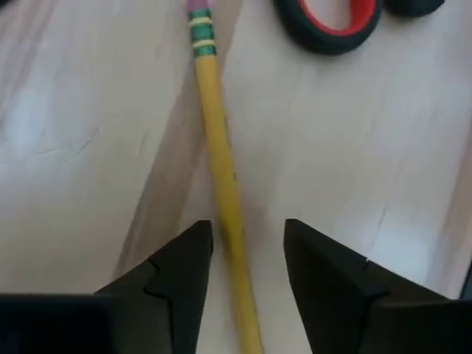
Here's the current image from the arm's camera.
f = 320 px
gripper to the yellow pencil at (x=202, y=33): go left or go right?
Left
